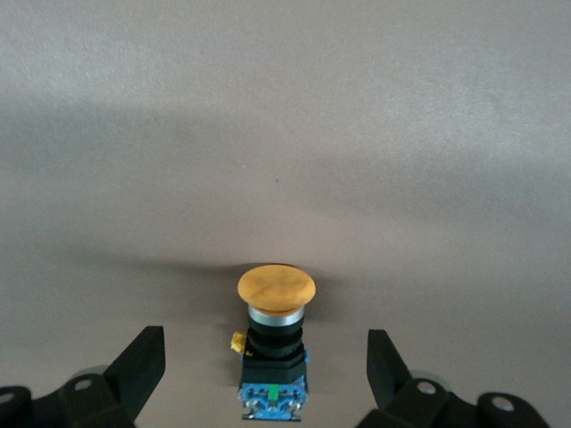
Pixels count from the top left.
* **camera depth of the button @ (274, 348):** 17.3 centimetres
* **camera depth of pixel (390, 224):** 18.4 centimetres
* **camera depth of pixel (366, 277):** 19.2 centimetres
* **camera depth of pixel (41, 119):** 16.9 centimetres
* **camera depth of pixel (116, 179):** 17.7 centimetres
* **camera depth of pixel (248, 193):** 18.0 centimetres
